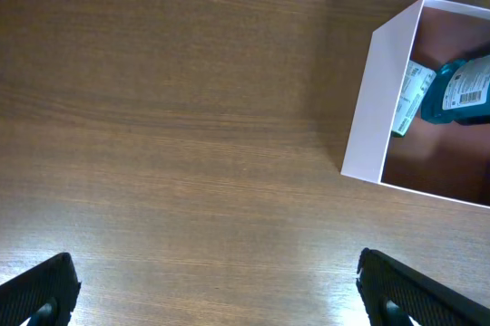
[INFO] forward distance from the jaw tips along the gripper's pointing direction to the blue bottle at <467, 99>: 23.9 centimeters
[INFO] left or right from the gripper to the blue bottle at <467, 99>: right
